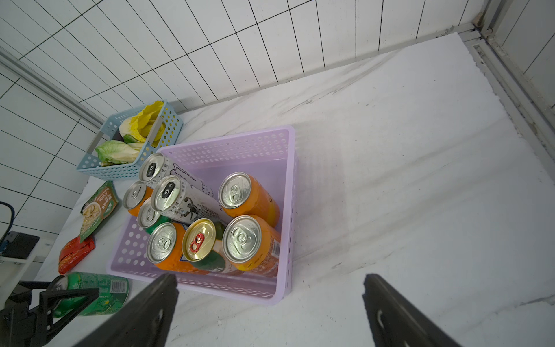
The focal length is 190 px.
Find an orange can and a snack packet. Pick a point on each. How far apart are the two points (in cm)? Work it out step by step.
Orange can: at (251, 240), depth ≈ 23.7 cm
Snack packet: at (97, 208), depth ≈ 57.3 cm
Difference in the image plane ≈ 48.7 cm
Depth difference = 57.3 − 23.7 = 33.6 cm
Distance = √(difference in the image plane² + depth difference²) = √(48.7² + 33.6²) = 59.2 cm
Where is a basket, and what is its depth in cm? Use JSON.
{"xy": [259, 153], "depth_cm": 41.7}
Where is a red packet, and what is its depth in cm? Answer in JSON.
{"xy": [74, 251], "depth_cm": 51.7}
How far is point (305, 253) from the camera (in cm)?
31.6
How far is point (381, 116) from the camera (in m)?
0.380
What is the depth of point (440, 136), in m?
0.323
